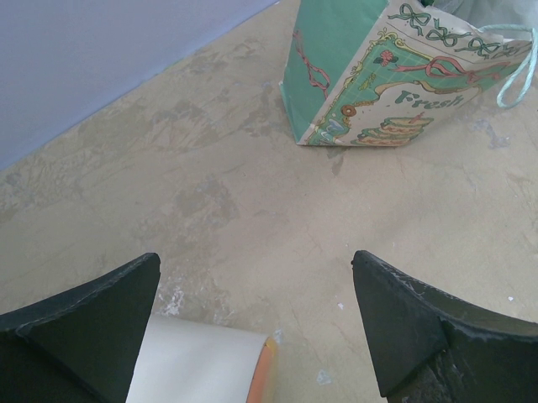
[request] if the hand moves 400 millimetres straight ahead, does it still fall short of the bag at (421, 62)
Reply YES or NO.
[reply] NO
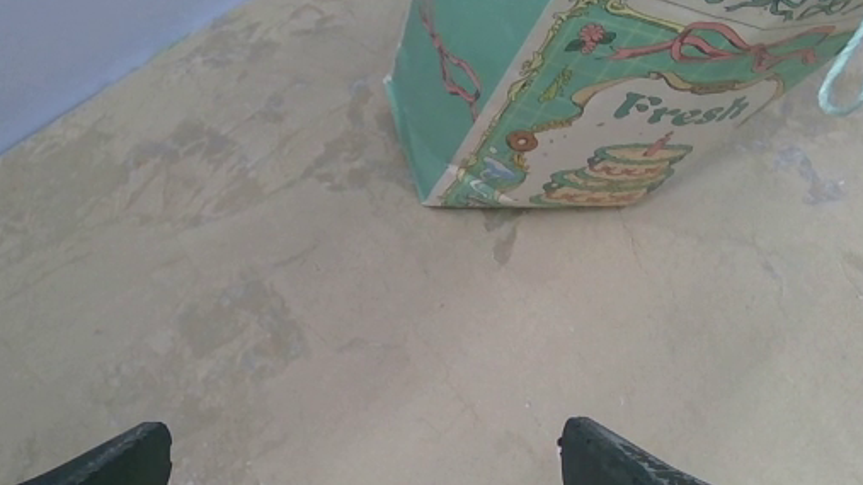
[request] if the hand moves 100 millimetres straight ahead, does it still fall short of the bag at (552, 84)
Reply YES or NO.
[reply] YES
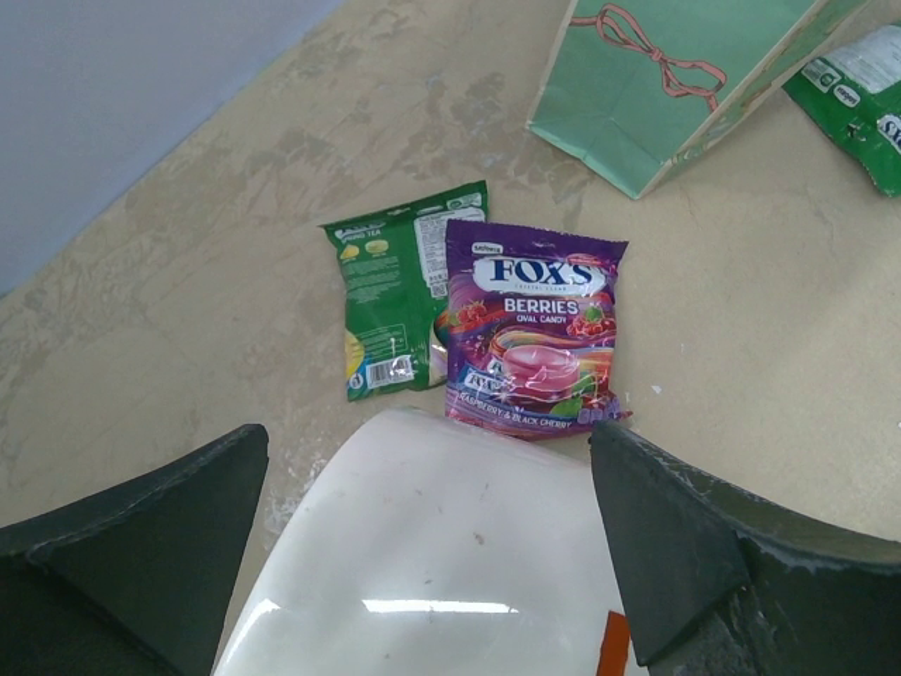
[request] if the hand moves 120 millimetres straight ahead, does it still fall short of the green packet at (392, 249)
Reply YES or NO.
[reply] YES
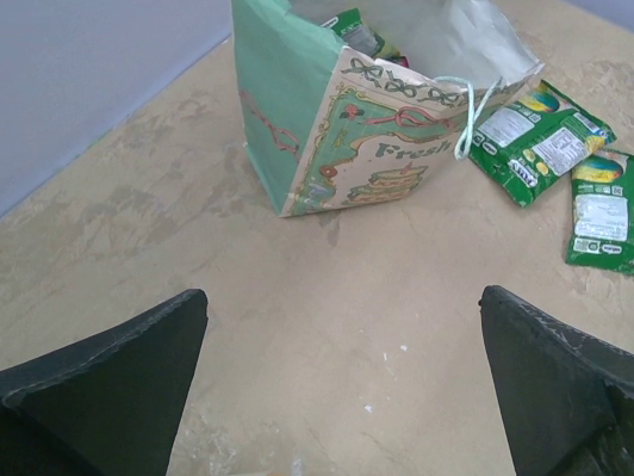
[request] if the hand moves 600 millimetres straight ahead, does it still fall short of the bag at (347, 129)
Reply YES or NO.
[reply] NO
